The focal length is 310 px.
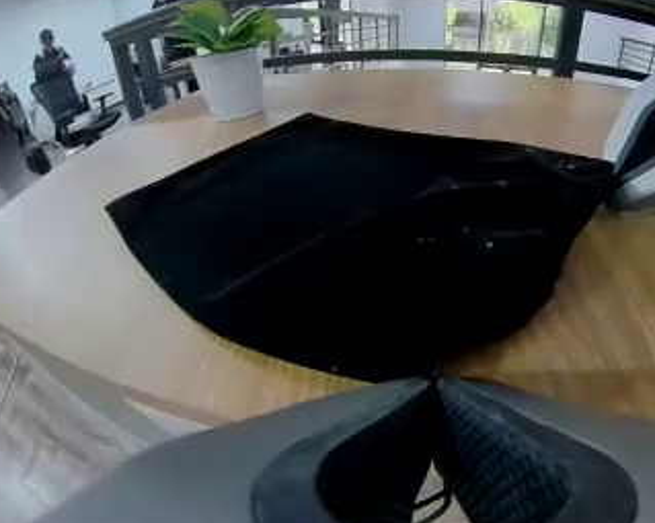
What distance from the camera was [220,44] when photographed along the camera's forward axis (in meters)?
0.37

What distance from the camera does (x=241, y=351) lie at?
0.14m

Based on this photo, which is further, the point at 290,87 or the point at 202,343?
the point at 290,87

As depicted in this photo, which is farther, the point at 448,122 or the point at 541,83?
the point at 541,83

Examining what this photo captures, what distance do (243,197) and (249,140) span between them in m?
0.14

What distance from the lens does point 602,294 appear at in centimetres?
11.6

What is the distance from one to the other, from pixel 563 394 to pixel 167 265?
8.69 inches

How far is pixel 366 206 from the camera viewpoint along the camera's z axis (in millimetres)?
200

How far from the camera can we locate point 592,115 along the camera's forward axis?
30.6cm

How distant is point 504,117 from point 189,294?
1.247 ft

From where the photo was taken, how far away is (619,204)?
0.475ft

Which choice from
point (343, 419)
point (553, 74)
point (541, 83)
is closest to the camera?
point (343, 419)

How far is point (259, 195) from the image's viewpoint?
0.782 feet

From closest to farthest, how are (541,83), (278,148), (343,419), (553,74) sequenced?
(343,419) < (278,148) < (541,83) < (553,74)

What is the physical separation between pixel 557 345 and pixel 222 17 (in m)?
0.54

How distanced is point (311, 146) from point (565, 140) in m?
0.28

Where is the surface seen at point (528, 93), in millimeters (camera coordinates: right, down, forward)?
(336, -299, 414)

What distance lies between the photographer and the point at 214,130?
1.392 ft

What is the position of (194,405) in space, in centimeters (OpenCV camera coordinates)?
(-5.8, 6.0, 13.0)

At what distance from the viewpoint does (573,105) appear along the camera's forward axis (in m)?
0.35

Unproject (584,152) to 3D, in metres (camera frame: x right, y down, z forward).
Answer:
(0.250, -0.109, 0.225)

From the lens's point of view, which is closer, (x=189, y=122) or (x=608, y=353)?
(x=608, y=353)

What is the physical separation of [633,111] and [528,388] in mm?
206
